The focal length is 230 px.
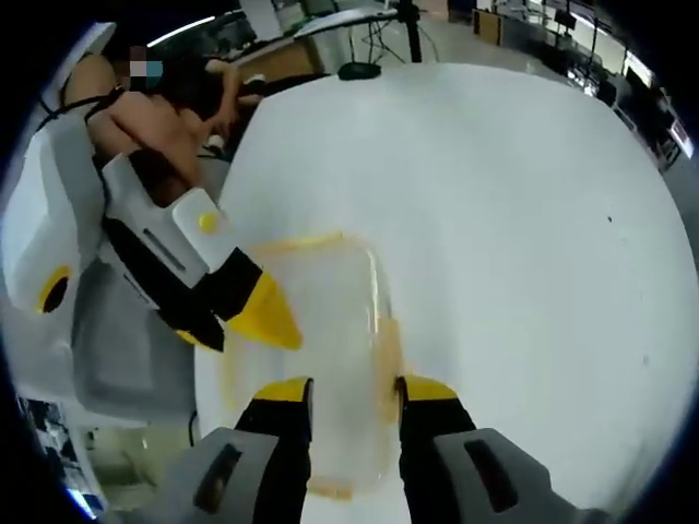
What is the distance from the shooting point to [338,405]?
0.588ft

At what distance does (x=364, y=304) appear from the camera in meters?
0.21

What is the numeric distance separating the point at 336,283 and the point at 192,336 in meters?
0.14

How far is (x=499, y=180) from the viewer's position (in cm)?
22.4

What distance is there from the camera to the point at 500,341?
168 millimetres

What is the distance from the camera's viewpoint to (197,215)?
65 millimetres

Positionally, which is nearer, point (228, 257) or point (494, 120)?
point (228, 257)

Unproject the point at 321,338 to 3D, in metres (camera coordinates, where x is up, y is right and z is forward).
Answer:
(-0.066, -0.029, 0.204)

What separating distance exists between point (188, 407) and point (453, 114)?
1.866 ft

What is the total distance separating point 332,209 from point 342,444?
0.24 meters

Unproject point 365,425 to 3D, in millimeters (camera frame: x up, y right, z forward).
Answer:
(-138, 11, 168)

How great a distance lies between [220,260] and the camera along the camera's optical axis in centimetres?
7.1

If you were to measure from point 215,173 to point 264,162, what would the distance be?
113 millimetres

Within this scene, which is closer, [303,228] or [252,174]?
[303,228]

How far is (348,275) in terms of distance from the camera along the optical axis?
0.724 ft

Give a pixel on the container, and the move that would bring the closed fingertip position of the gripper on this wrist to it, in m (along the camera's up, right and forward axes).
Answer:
(328, 328), offset (0.000, -0.034, 0.079)

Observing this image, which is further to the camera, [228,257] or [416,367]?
[416,367]

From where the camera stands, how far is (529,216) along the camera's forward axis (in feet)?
0.66
